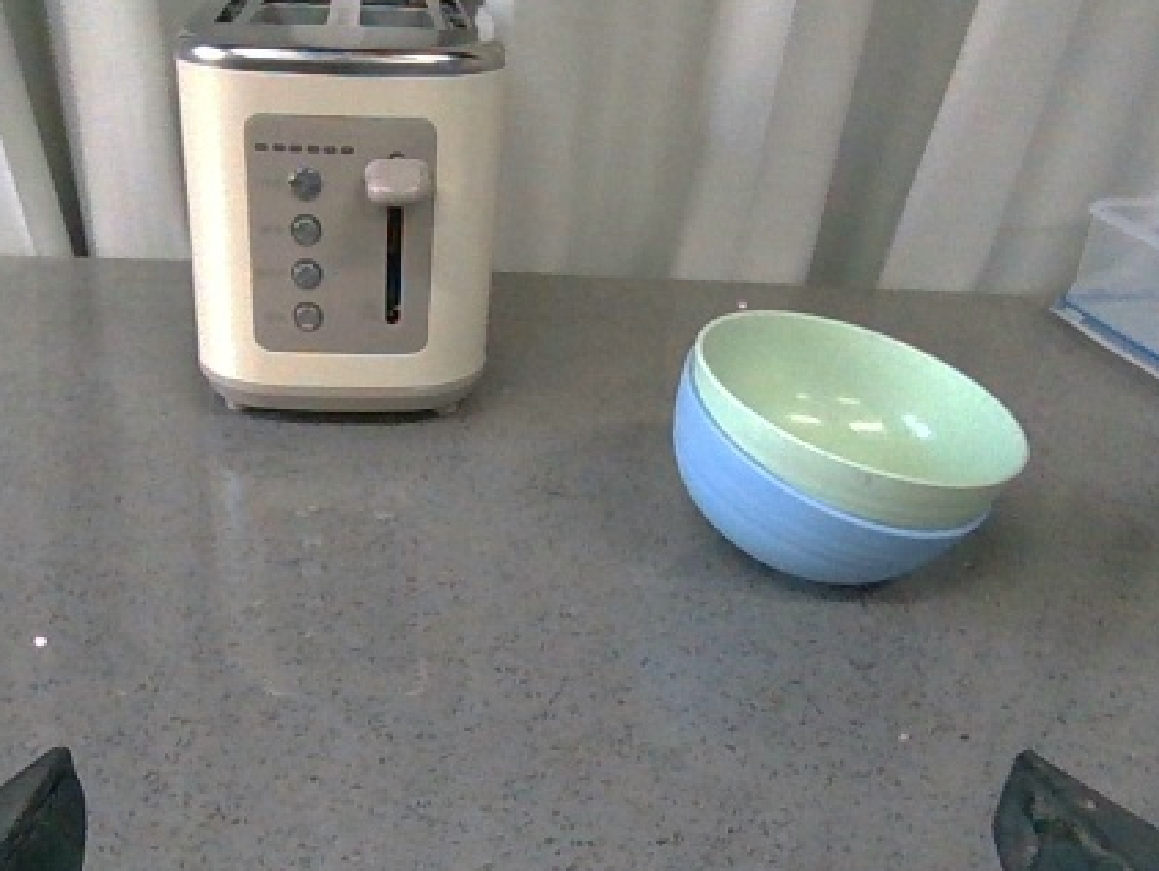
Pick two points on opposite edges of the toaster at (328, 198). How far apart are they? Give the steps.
Real span: about 14.3 cm
Edge pixels: (187, 193), (492, 204)
Apparent span = sqrt((492 - 187)^2 + (204 - 193)^2) = 305 px
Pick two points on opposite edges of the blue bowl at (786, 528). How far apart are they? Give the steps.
Real span: about 11.1 cm
Edge pixels: (674, 436), (924, 562)
Apparent span = sqrt((924 - 674)^2 + (562 - 436)^2) = 280 px
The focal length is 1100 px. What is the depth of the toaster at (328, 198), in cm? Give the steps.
Depth = focal length * real span / apparent span = 1100 * 14.3 / 305 = 51.6 cm
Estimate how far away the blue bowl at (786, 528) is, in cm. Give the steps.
Depth = focal length * real span / apparent span = 1100 * 11.1 / 280 = 43.6 cm
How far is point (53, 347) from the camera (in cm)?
65.9
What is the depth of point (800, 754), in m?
0.37
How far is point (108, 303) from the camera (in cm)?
72.6
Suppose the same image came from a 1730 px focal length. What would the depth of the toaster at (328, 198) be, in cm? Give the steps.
Depth = focal length * real span / apparent span = 1730 * 14.3 / 305 = 81.1 cm
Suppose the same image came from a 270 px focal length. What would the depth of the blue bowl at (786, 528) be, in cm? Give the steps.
Depth = focal length * real span / apparent span = 270 * 11.1 / 280 = 10.7 cm
